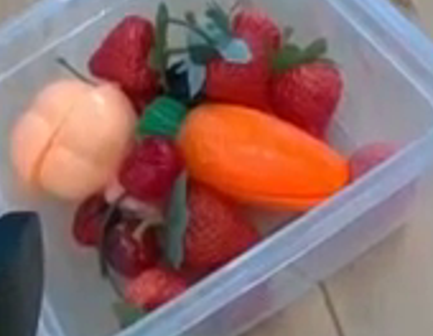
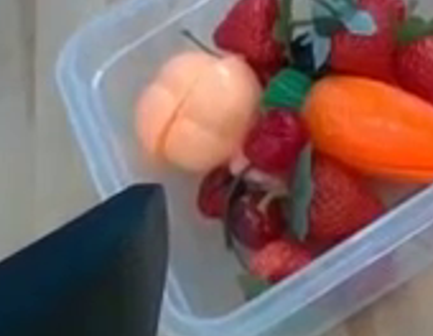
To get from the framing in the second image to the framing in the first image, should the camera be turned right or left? right
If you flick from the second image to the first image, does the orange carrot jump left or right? left
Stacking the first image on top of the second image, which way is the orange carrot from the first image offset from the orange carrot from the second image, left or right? left
